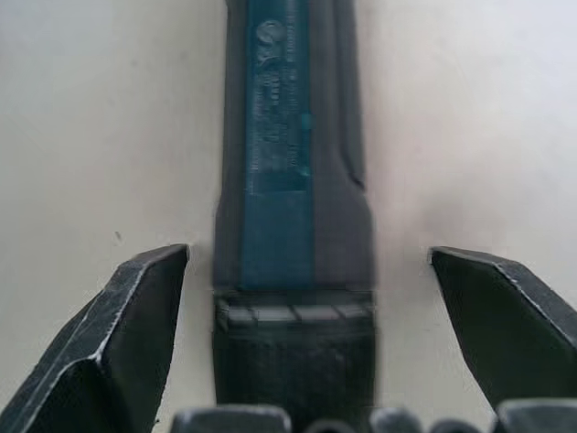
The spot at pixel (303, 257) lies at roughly 0.08 meters from the camera.
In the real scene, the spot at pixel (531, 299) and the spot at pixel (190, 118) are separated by 0.10 meters, point to point.
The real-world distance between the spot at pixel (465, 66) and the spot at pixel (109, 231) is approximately 0.12 meters.
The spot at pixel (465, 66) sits 0.11 meters from the camera.
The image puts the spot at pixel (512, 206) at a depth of 0.10 meters.
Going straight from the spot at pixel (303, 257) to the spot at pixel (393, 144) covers 0.05 meters.
